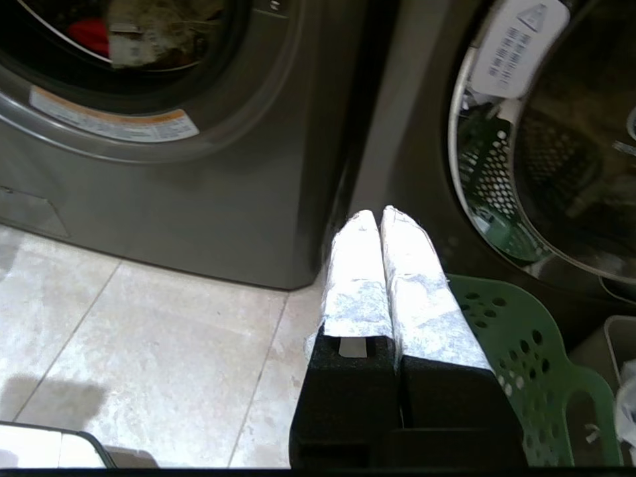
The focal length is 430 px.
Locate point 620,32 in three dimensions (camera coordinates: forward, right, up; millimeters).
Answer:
(341, 253, 173)

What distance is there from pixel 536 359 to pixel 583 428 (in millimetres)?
106

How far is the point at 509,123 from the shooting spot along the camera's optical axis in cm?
42.0

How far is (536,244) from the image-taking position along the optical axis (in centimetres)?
53.3

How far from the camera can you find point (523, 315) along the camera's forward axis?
57.8 cm

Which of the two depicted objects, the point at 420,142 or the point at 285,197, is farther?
the point at 285,197

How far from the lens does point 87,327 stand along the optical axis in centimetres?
79.1

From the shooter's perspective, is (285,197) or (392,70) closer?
(392,70)

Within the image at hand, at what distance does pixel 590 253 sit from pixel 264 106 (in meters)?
0.450

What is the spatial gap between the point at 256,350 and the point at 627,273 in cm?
60.1

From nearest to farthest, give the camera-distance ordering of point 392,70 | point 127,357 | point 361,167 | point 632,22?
point 632,22 → point 392,70 → point 361,167 → point 127,357

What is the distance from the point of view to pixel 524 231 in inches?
20.47

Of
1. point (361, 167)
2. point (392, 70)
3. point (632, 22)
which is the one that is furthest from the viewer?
point (361, 167)

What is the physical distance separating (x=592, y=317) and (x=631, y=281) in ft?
0.331

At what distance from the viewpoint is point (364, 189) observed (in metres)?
0.594

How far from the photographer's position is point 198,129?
0.610m

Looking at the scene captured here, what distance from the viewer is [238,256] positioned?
2.586ft

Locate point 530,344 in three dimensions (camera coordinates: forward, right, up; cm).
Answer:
(57.9, 29.6, -14.8)

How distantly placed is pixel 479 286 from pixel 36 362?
0.729 metres

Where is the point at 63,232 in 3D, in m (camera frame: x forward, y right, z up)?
(0.842, -0.481, 0.011)

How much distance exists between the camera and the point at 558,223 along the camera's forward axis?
0.507m

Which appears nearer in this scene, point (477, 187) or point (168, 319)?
point (477, 187)

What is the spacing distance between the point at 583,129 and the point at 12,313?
0.926 meters
